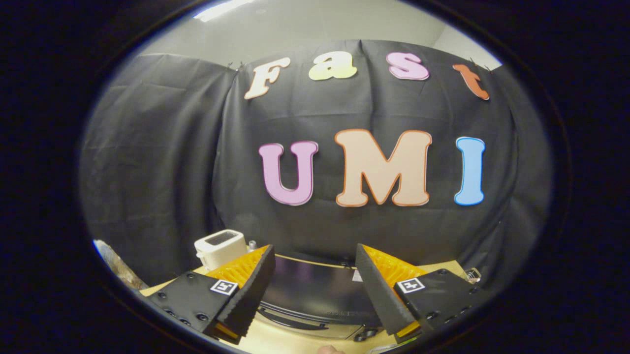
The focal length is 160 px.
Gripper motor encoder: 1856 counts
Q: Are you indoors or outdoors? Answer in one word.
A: Indoors
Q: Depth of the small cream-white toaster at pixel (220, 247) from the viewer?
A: Its depth is about 445 mm.
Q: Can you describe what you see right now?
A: I see my two gripper fingers in front of a black cloth backdrop with colourful letters spelling "Fast UMI", with a small white toaster-like object on the left.
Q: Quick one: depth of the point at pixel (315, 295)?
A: I'd estimate 392 mm.
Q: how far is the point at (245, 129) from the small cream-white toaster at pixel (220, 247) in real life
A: 643 mm or so.
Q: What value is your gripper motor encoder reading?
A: 1856 counts
